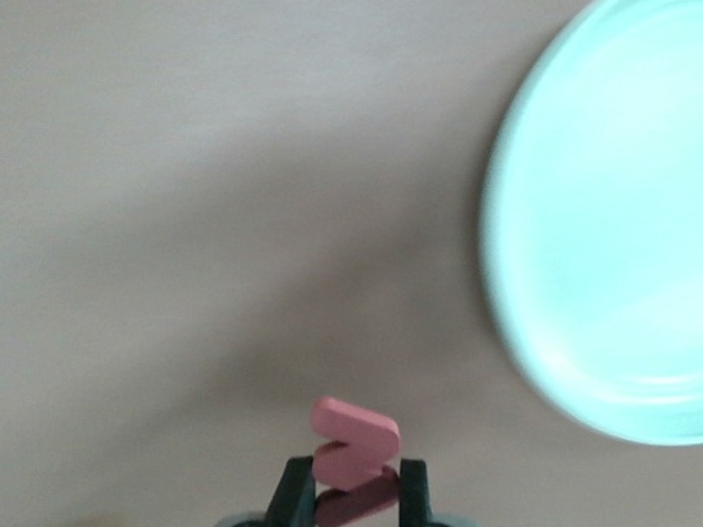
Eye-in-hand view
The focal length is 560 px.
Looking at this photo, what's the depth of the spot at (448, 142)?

About 22.2 cm from the camera.

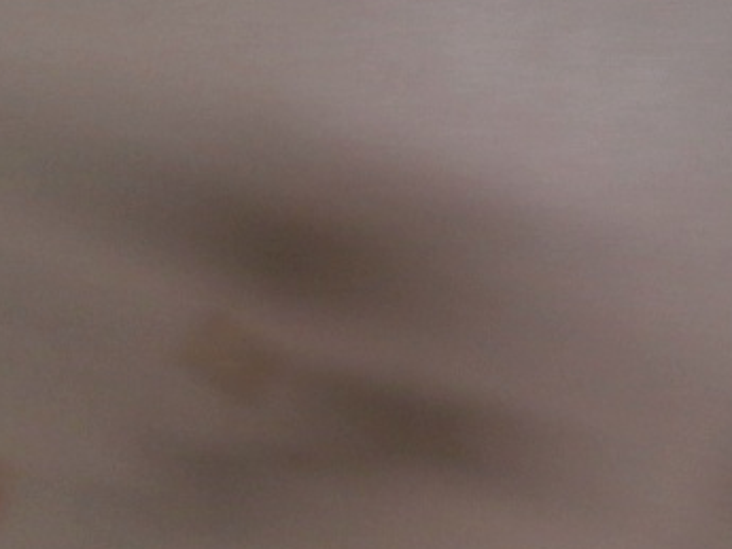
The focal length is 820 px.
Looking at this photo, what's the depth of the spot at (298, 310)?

About 26.7 cm from the camera.

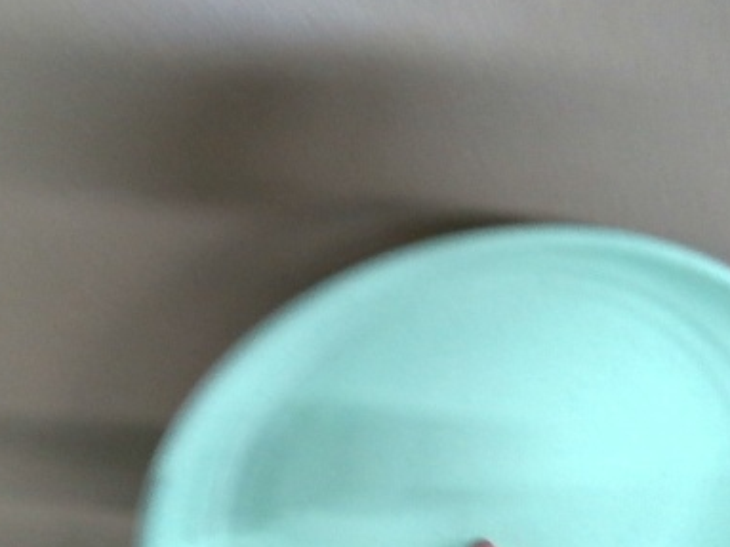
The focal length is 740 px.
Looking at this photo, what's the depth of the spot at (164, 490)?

About 18.1 cm from the camera.

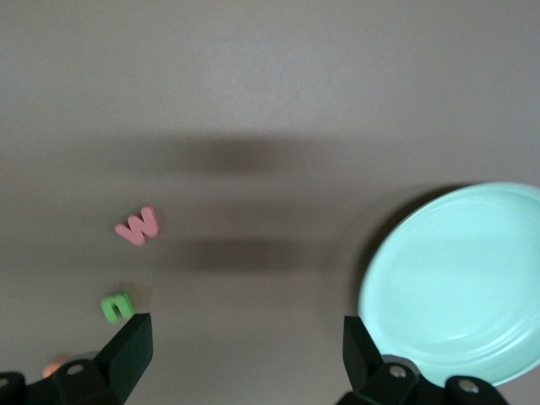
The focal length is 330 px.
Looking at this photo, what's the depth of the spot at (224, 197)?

About 27.6 cm from the camera.

